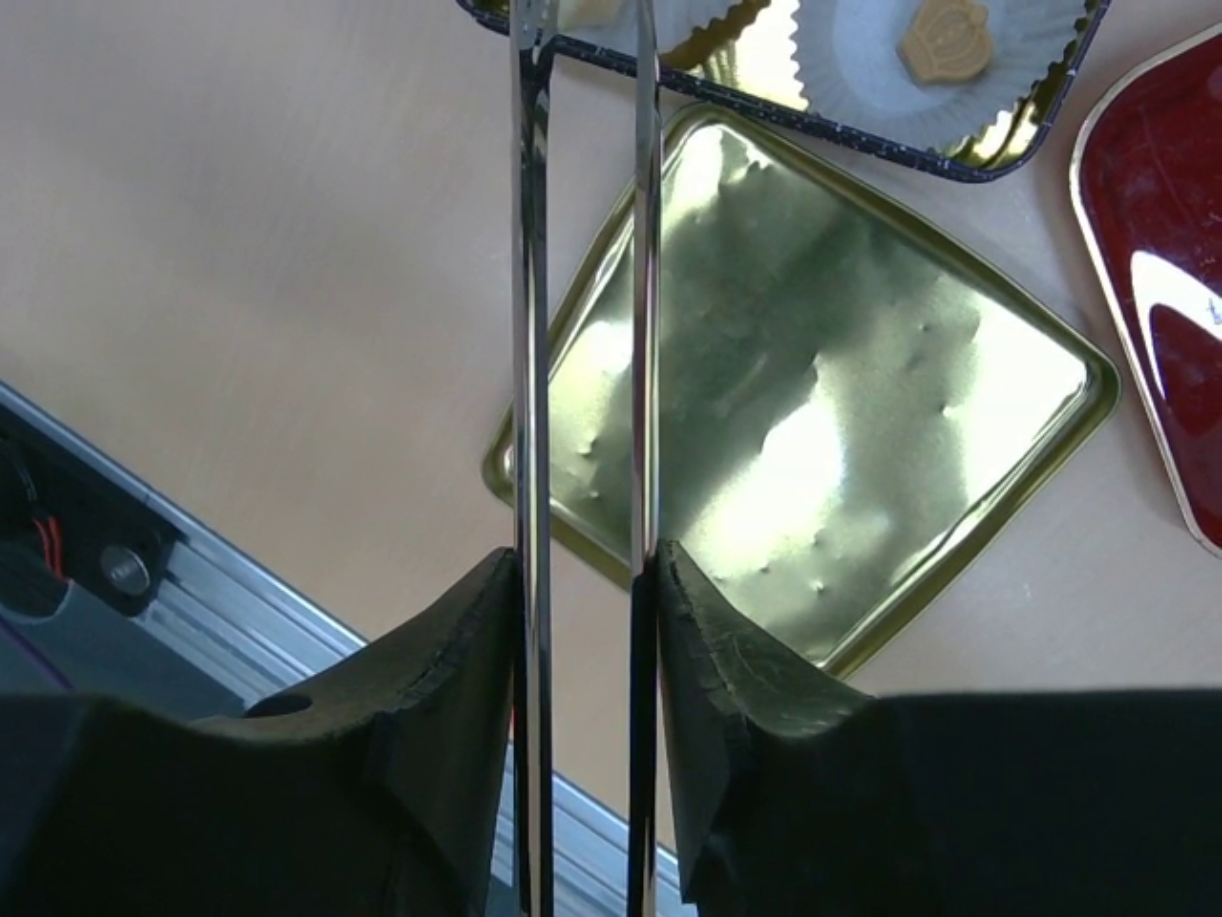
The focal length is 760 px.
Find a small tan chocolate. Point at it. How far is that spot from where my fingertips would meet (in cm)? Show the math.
Where the fingertips would meet: pixel (588, 561), depth ≈ 14.9 cm
Small tan chocolate: pixel (948, 42), depth ≈ 21.4 cm
Ahead = object depth - fingertip depth = 21.4 - 14.9 = 6.5 cm
Right of the fingertips ≈ 10.1 cm
Down from the fingertips ≈ -14.0 cm
Total distance = sqrt(ahead^2 + right^2 + down^2) = sqrt(6.5^2 + 10.1^2 + (-14.0)^2) = 18.4 cm
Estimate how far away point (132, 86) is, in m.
0.307
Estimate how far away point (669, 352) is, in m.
0.288
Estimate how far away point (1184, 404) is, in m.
0.245
